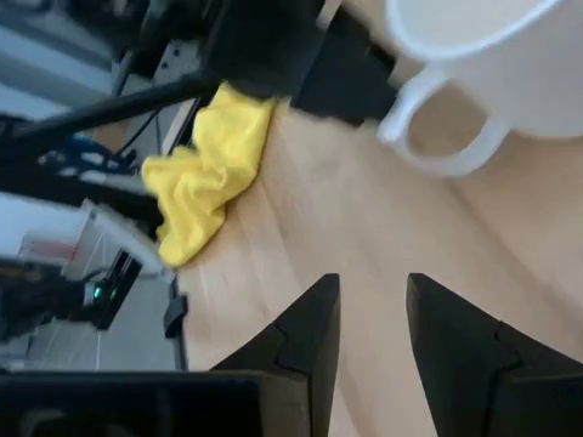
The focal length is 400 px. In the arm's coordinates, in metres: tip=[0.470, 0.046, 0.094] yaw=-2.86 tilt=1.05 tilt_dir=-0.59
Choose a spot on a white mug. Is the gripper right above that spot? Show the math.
White mug: at (576, 62)
Going straight down, the gripper lands at: (538, 319)
Offset right in the image: about 0.050 m
Offset up in the image: about 0.070 m
Image right, in the arm's axes = (cos(yaw), sin(yaw)) = (cos(-2.86), sin(-2.86)) = (-0.961, -0.278)
Image up, in the arm's axes = (-sin(yaw), cos(yaw)) = (0.278, -0.961)
Move = offset right * image right + offset up * image up = 0.050 * (-0.961, -0.278) + 0.070 * (0.278, -0.961) = (-0.029, -0.081) m
Target = tip + move = (0.470, 0.046) + (-0.029, -0.081) = (0.441, -0.035) m
Distance to move = sqrt((-0.029)^2 + (-0.081)^2) = 0.086 m
Lined up (within 0.02 m)? 0.086 >= 0.02, so no
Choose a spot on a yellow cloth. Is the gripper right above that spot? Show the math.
Yellow cloth: at (194, 180)
Going straight down, the gripper lands at: (538, 319)
Offset right in the image: about -0.285 m
Offset up in the image: about 0.158 m
Image right, in the arm's axes = (cos(yaw), sin(yaw)) = (cos(-2.86), sin(-2.86)) = (-0.961, -0.278)
Image up, in the arm's axes = (-sin(yaw), cos(yaw)) = (0.278, -0.961)
Move = offset right * image right + offset up * image up = -0.285 * (-0.961, -0.278) + 0.158 * (0.278, -0.961) = (0.318, -0.073) m
Target = tip + move = (0.470, 0.046) + (0.318, -0.073) = (0.788, -0.027) m
Distance to move = sqrt(0.318^2 + (-0.073)^2) = 0.326 m
Lined up (within 0.02 m)? 0.326 >= 0.02, so no
